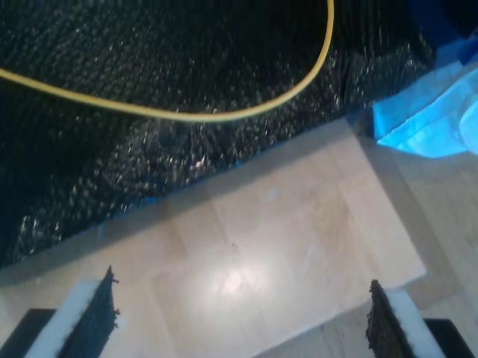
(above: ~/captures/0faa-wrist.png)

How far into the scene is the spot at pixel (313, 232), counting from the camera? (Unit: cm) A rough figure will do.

46cm

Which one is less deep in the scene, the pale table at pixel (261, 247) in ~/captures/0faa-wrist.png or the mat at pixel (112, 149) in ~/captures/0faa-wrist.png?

the mat

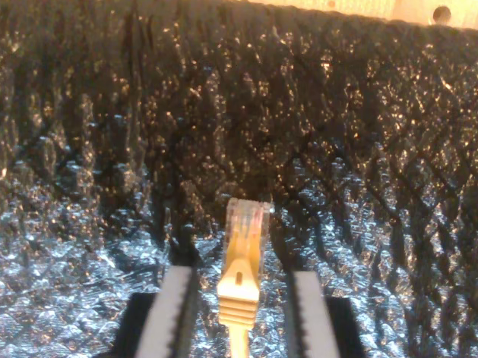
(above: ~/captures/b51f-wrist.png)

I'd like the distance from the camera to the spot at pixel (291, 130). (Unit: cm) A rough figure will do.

14cm

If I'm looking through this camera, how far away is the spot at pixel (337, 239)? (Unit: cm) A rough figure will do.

15cm

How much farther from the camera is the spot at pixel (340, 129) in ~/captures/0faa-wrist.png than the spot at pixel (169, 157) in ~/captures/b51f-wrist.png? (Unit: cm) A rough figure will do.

36cm

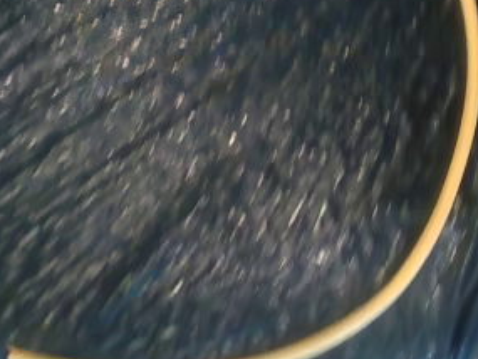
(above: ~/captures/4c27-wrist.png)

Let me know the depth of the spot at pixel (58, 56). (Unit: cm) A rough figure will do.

40cm

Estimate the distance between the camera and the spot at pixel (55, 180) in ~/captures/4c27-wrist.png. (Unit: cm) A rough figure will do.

39cm

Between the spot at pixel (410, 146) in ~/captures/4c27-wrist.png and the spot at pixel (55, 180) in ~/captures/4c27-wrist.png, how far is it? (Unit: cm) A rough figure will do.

14cm

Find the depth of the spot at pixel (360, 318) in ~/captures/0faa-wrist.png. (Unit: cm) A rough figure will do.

44cm

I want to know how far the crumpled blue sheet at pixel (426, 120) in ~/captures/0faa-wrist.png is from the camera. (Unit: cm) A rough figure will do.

47cm

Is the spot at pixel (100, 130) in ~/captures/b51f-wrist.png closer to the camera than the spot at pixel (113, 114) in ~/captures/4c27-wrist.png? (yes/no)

yes

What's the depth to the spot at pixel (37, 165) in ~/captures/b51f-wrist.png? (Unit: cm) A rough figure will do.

13cm

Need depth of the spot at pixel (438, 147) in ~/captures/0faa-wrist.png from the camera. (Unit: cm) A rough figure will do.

48cm

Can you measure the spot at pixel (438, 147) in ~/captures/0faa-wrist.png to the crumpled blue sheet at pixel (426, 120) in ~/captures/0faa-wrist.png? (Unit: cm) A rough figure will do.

3cm

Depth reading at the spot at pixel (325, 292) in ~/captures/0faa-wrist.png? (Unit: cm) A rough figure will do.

44cm

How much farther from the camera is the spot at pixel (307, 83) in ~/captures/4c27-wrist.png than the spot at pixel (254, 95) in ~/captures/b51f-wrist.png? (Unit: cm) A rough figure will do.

28cm

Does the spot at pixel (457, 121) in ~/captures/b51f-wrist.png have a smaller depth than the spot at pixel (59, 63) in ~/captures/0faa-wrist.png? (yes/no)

yes

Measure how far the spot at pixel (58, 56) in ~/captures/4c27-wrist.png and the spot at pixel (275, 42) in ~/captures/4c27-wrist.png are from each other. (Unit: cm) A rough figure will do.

9cm

